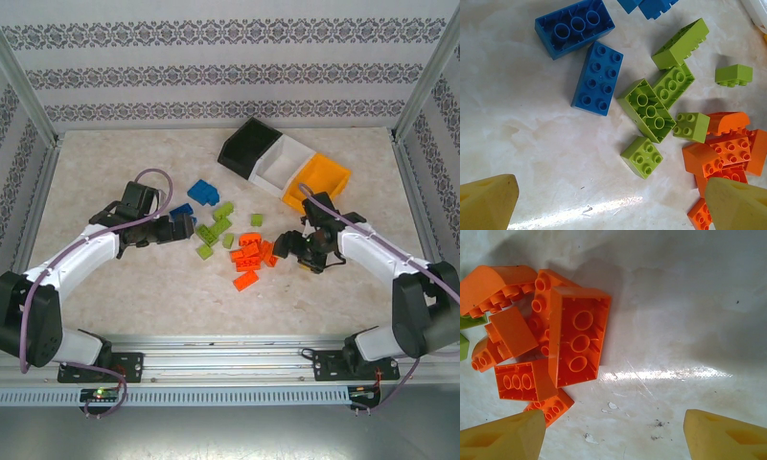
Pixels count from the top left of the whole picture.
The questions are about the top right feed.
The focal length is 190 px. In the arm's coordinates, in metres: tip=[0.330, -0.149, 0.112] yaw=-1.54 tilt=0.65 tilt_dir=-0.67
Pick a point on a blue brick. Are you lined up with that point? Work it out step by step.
Blue brick: pixel (597, 79)
Where the gripper would land if lowered vertically: (566, 153)
Error right in the picture ≈ 0.023 m
Error up in the picture ≈ 0.071 m
Picture right, in the arm's axes = (cos(yaw), sin(yaw)) = (cos(-1.54), sin(-1.54)) = (0.031, -1.000)
Picture up, in the arm's axes = (-sin(yaw), cos(yaw)) = (1.000, 0.031)
Move = error right × picture right + error up × picture up = 0.023 × (0.031, -1.000) + 0.071 × (1.000, 0.031) = (0.072, -0.021) m
New position = tip + move = (0.330, -0.149) + (0.072, -0.021) = (0.402, -0.170) m
Distance to move = √(0.072² + (-0.021)²) = 0.075 m
Lined up (within 0.02 m)? 0.075 ≥ 0.02, so no
